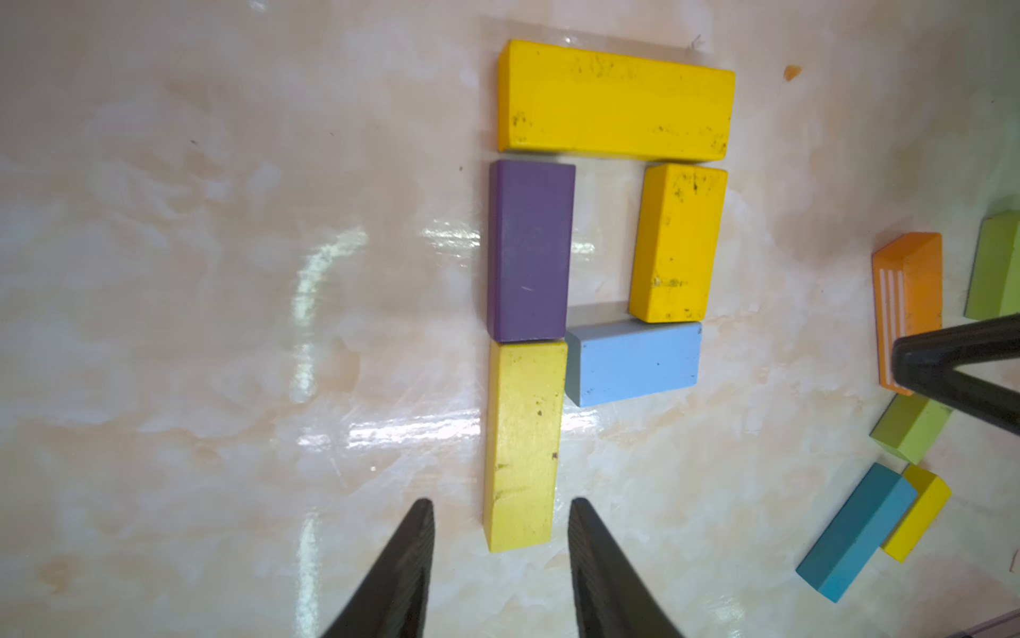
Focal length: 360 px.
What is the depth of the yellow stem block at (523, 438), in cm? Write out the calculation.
Physical span ≈ 8.8 cm
Edges: (517, 548), (529, 343)
Span in pixels = √((529 − 517)² + (548 − 343)²) = 205 px
Depth = focal length × physical span / span in pixels = 360 × 8.8 / 205 = 15.5 cm
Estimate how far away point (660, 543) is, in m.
0.203
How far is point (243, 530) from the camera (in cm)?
13.8
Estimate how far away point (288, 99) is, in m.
0.111
